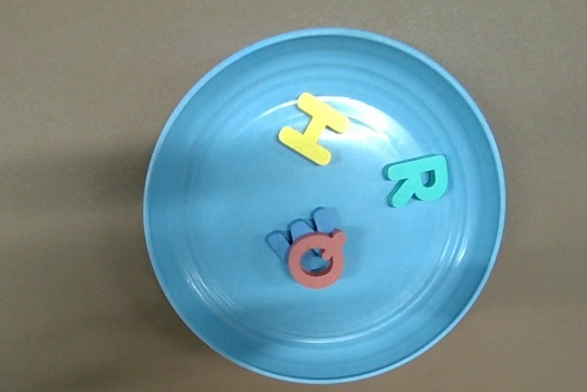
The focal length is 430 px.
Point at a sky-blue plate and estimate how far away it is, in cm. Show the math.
Position in the image: (204, 312)
Edges: (143, 206), (504, 206)
Span in the image = 504 − 143 = 361 px
True span ≈ 19.6 cm
Depth = focal length × true span / span in the image = 430 × 19.6 / 361 = 23.3 cm
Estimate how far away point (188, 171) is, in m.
0.239
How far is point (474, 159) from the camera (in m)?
0.237
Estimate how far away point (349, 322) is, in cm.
27.3
